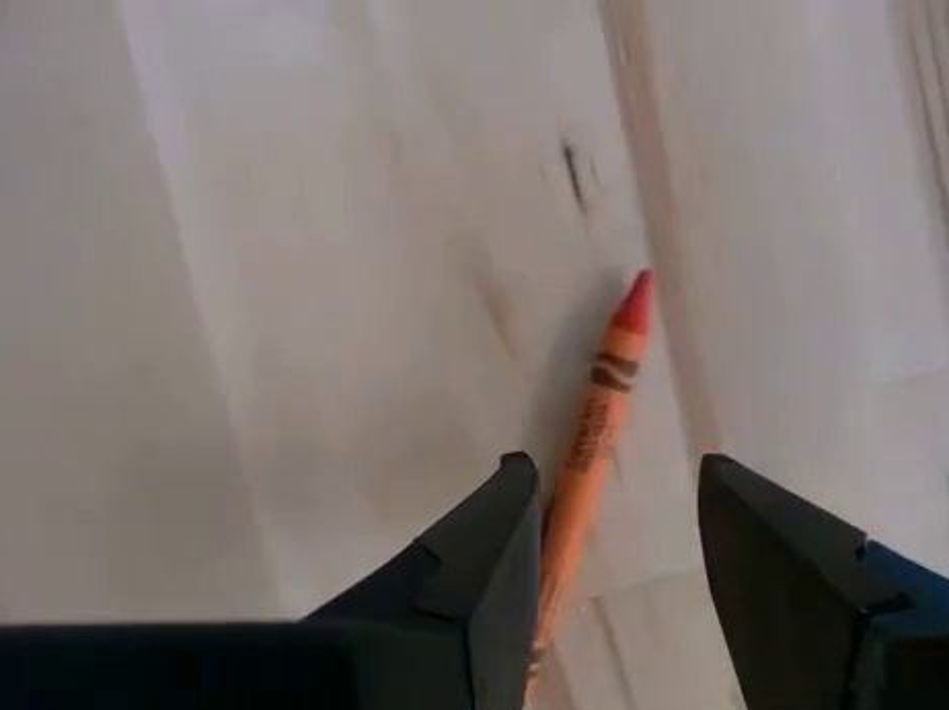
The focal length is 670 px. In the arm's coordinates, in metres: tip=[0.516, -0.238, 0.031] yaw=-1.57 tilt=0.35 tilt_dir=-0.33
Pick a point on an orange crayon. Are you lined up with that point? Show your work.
Orange crayon: pixel (598, 419)
Spot straight below the gripper: (609, 461)
Error right in the picture ≈ -0.002 m
Error up in the picture ≈ 0.008 m
Picture right, in the arm's axes = (cos(yaw), sin(yaw)) = (cos(-1.57), sin(-1.57)) = (0.001, -1.000)
Picture up, in the arm's axes = (-sin(yaw), cos(yaw)) = (1.000, 0.001)
Move = error right × picture right + error up × picture up = -0.002 × (0.001, -1.000) + 0.008 × (1.000, 0.001) = (0.008, 0.002) m
Goal = tip + move = (0.516, -0.238) + (0.008, 0.002) = (0.524, -0.236) m
Length of the move = √(0.008² + 0.002²) = 0.008 m
Lined up (within 0.02 m)? 0.008 < 0.02, so yes
